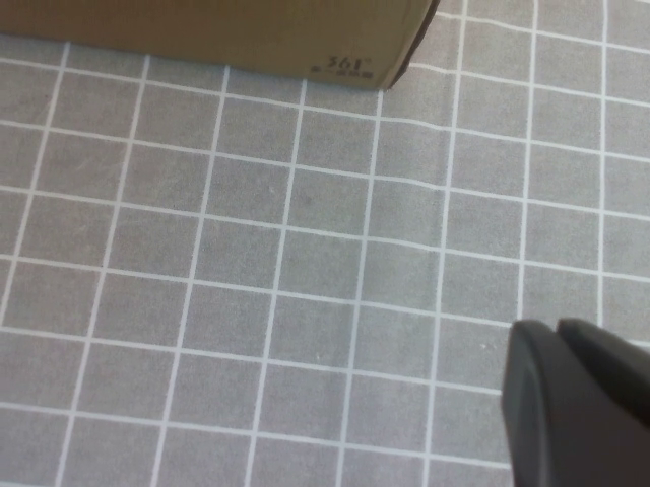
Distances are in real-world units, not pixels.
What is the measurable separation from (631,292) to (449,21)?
0.20m

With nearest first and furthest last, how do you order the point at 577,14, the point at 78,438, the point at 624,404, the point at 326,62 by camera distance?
the point at 624,404, the point at 78,438, the point at 326,62, the point at 577,14

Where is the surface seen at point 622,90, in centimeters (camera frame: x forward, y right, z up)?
(40.1, 19.9, 10.4)

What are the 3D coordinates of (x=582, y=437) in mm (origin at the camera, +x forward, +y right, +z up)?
(62, 27, -19)

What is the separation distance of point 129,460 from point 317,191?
18.1 centimetres

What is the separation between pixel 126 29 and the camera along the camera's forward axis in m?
0.35

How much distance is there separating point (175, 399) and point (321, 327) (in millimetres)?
89

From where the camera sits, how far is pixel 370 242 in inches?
14.24

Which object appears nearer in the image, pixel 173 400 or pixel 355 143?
pixel 173 400

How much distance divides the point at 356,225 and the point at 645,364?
276mm

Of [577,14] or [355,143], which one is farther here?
[577,14]

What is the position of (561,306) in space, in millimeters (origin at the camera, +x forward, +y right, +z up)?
(363, 145, -33)

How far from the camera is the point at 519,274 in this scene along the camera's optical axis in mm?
366

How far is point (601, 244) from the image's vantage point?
375mm

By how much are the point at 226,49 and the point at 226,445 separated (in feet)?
0.73

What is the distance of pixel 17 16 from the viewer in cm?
35.3

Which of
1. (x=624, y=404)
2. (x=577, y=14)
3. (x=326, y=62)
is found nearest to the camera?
(x=624, y=404)

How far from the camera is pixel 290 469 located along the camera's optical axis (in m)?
0.33

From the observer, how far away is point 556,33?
1.335 ft

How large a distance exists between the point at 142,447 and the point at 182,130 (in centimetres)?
18.2

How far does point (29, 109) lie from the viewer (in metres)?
0.36

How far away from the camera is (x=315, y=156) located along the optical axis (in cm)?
37.1

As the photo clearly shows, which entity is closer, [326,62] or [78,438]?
[78,438]
